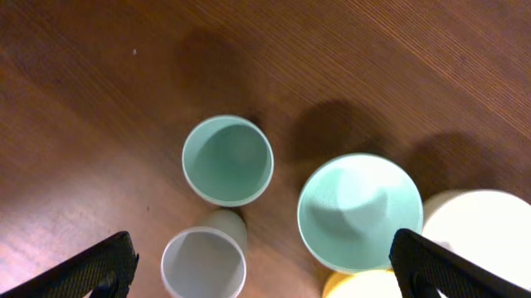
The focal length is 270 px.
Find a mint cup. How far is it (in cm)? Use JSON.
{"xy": [227, 151], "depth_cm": 31.2}
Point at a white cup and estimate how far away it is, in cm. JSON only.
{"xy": [203, 266], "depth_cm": 28.5}
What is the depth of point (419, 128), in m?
0.297
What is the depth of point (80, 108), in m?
0.323
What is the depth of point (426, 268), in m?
0.076
